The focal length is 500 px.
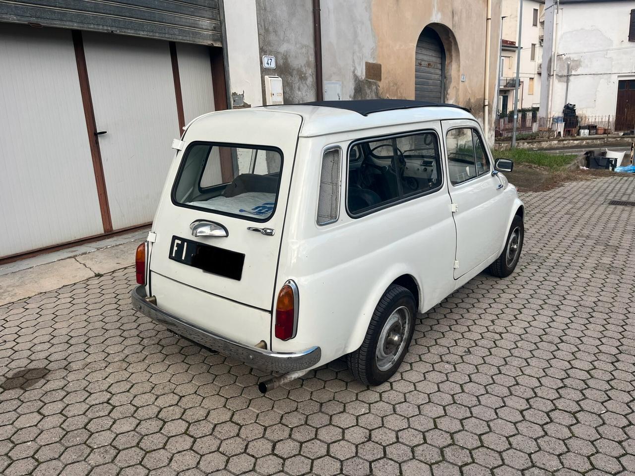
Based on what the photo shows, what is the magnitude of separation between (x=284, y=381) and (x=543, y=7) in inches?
1976

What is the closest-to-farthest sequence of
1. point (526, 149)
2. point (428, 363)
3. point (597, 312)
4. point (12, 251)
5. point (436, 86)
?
point (428, 363) < point (597, 312) < point (12, 251) < point (436, 86) < point (526, 149)

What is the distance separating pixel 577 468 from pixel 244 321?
81.9 inches

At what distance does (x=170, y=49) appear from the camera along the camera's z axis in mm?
7316

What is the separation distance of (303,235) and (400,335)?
4.31ft

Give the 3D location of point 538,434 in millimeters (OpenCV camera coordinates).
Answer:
(1357, 1207, 3062)

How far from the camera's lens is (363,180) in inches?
135

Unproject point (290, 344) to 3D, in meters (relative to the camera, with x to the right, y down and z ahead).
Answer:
(-0.16, 0.63, 2.95)

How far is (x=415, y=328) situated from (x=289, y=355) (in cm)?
189

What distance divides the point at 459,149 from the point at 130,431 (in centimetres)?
344

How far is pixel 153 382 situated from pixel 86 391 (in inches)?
17.9

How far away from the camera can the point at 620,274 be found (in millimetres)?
5820

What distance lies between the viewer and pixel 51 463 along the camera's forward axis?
2855 mm

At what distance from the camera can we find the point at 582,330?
441cm

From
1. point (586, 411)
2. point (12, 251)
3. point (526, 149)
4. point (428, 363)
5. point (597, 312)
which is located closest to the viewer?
point (586, 411)

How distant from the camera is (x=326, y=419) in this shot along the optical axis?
3248mm

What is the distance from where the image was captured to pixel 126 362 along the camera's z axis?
3.94 meters

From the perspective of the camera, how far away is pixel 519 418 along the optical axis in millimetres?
3211

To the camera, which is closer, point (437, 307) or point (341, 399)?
point (341, 399)

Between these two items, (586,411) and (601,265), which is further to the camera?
(601,265)

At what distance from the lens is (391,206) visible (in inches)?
141

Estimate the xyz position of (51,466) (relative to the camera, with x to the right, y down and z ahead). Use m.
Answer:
(-1.51, 1.30, 2.83)

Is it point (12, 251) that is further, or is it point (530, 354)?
point (12, 251)
